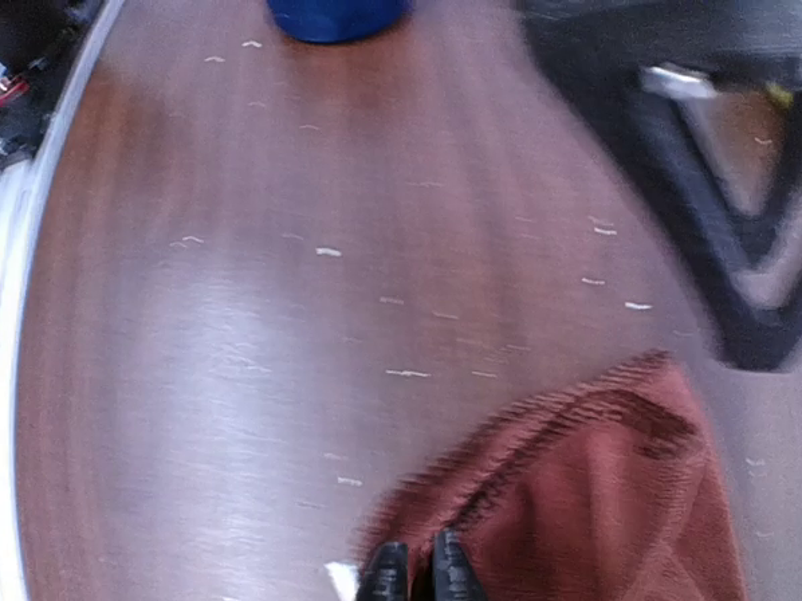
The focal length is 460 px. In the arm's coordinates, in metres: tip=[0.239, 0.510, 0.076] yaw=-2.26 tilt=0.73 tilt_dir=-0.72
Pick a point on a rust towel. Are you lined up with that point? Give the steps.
Rust towel: at (585, 502)
Where the gripper would land if lowered vertically: (418, 528)
Offset right in the image ≈ 0.054 m
Offset up in the image ≈ 0.007 m
Image right, in the arm's axes = (cos(yaw), sin(yaw)) = (cos(-2.26), sin(-2.26)) = (-0.636, -0.772)
Image up, in the arm's axes = (-sin(yaw), cos(yaw)) = (0.772, -0.636)
Move = offset right * image right + offset up * image up = 0.054 * (-0.636, -0.772) + 0.007 * (0.772, -0.636) = (-0.029, -0.046) m
Goal = tip + move = (0.239, 0.510) + (-0.029, -0.046) = (0.210, 0.464) m
Distance to move = sqrt((-0.029)^2 + (-0.046)^2) = 0.054 m
Lined up (within 0.02 m)? 0.054 >= 0.02, so no
